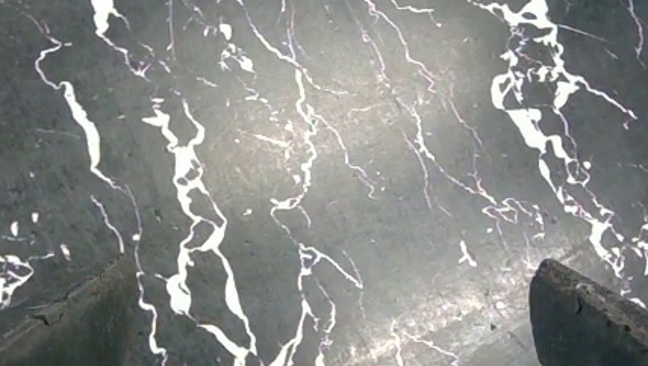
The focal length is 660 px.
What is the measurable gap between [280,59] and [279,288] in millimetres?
127

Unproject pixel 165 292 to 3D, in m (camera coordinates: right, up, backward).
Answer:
(-0.084, -0.059, -0.352)

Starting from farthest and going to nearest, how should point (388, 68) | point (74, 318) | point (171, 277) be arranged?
point (388, 68) → point (171, 277) → point (74, 318)

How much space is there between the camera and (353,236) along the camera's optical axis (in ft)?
1.197

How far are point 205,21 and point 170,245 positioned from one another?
0.125 metres

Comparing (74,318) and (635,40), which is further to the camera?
(635,40)

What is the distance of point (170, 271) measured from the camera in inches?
13.91

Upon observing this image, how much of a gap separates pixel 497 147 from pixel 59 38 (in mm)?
251

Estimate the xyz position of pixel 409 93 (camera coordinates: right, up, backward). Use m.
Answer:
(0.049, 0.052, -0.375)

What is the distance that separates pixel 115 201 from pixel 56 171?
0.035m

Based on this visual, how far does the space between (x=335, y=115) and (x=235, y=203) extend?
0.243ft

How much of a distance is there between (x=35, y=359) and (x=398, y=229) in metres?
0.281

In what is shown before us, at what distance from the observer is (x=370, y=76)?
374 mm

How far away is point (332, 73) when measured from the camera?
1.220ft

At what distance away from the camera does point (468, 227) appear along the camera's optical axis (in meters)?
0.372

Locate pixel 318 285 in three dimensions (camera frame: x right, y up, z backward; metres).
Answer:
(-0.003, -0.056, -0.361)

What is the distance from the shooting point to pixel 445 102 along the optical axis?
14.85 inches

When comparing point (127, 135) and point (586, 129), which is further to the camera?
point (586, 129)

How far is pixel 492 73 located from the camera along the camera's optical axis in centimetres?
38.2

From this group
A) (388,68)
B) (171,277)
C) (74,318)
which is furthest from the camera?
(388,68)

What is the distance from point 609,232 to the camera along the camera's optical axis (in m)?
0.380

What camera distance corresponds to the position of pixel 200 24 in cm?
36.7

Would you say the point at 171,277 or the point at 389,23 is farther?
the point at 389,23
